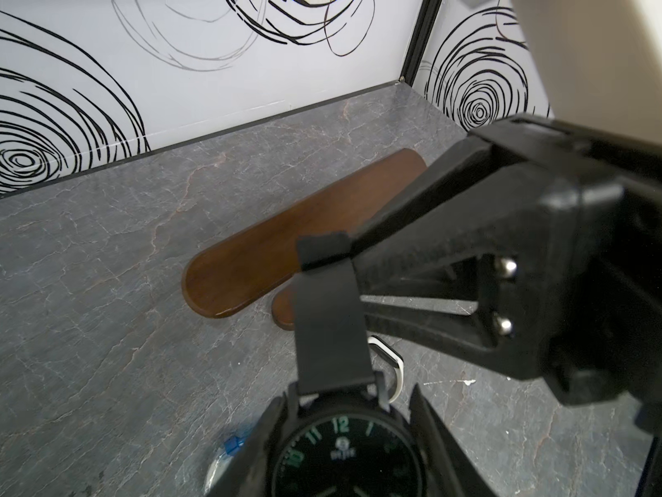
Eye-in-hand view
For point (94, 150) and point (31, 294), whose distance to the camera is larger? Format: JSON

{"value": "point (94, 150)"}

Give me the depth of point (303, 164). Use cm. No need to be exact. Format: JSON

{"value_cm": 49}

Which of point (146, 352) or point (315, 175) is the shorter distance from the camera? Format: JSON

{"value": "point (146, 352)"}

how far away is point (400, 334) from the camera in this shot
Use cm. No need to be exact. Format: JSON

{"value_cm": 10}

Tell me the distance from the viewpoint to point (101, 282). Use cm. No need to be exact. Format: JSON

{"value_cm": 34}

